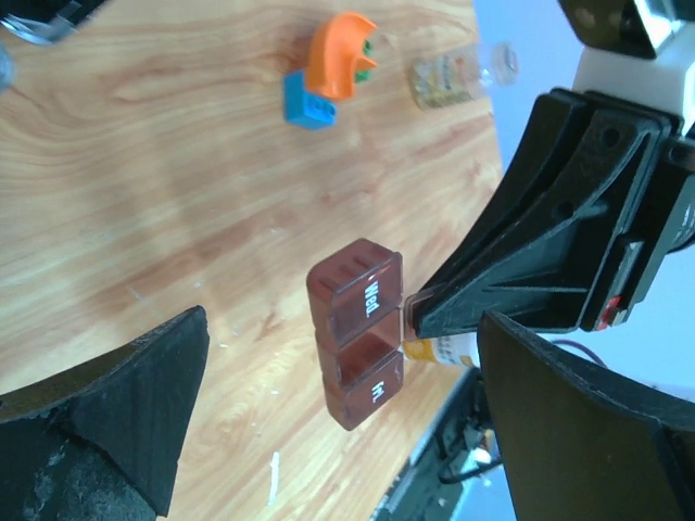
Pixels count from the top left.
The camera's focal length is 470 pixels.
(1) Depth check: is the spot at pixel <344, 449> in front of the strip near <357, 326> from the camera's point of view? (yes/no)
Solution: No.
(2) how much deeper in the frame is the spot at pixel <185, 130> than the spot at pixel <544, 124>
Round it.
Solution: 0.06 meters.
(3) Which one is closer up, the spot at pixel <189, 394> or the spot at pixel <54, 361>?
Solution: The spot at pixel <189, 394>.
(4) How far does the spot at pixel <138, 475> lie from the point of view of this shot? Round it.
Solution: 0.10 meters.
(5) Compute the norm of the vector from the strip near <357, 326> to the spot at pixel <189, 394>. Round it.
Solution: 0.08 meters.
